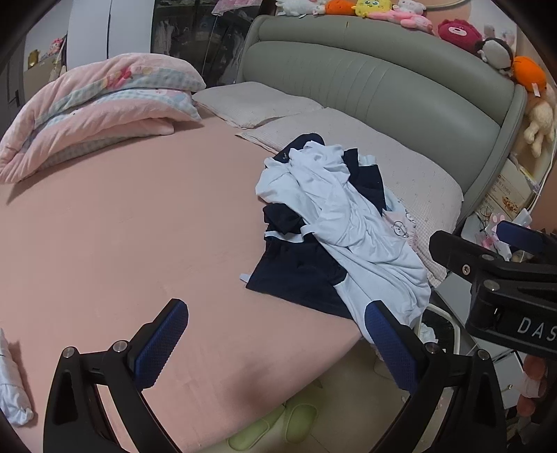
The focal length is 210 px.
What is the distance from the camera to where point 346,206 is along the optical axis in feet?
1.10

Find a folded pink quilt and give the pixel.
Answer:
[97,111]

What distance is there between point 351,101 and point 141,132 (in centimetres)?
83.7

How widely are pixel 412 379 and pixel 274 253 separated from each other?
0.26 m

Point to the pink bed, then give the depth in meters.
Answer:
(122,237), 0.329 meters

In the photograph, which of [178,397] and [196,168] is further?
[196,168]

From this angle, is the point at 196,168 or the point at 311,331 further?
the point at 196,168

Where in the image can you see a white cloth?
[10,383]

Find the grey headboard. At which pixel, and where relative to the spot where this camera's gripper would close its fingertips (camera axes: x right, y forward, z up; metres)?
[383,80], offset (0.430, 0.469, 0.666)

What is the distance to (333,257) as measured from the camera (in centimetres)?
28.8

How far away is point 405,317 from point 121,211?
0.56m

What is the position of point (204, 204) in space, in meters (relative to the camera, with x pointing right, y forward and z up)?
(-0.144, 0.416, 0.070)

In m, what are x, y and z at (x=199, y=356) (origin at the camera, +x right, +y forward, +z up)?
(-0.096, 0.231, -0.150)

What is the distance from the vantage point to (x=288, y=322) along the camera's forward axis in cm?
28.2

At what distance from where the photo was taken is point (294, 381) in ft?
0.74

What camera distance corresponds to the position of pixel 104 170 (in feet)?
1.51

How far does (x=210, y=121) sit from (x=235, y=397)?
0.89m

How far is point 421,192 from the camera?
1.447 ft

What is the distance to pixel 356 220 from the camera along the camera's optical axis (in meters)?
0.31

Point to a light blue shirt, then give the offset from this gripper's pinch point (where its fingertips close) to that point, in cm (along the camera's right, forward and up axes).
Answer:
(348, 223), offset (10.7, 17.0, 5.8)

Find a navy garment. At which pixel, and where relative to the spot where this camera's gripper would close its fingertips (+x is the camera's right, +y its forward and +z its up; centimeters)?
[299, 275], offset (3.2, 15.4, -1.4)

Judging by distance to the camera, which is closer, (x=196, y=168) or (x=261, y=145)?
(x=196, y=168)

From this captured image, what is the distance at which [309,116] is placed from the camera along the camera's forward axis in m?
0.69
